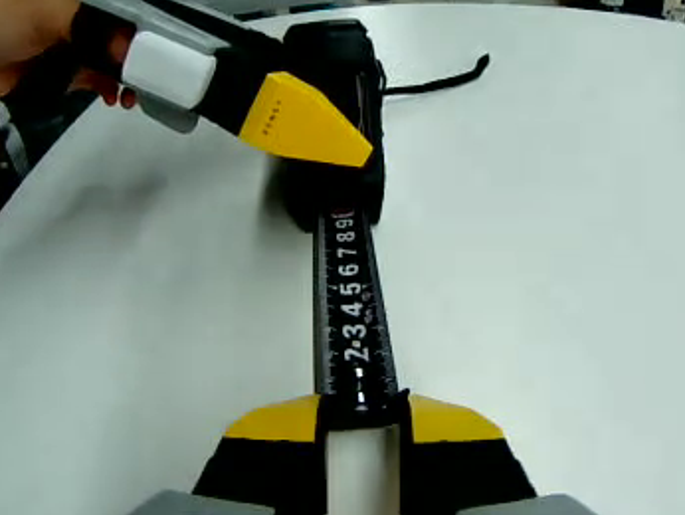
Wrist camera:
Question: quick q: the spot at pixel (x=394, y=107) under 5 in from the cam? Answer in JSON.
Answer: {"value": false}

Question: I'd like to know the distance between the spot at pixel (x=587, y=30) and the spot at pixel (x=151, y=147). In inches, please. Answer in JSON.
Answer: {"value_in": 21.0}

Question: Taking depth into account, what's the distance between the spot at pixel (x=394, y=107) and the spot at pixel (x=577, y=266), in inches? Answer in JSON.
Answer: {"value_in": 6.9}

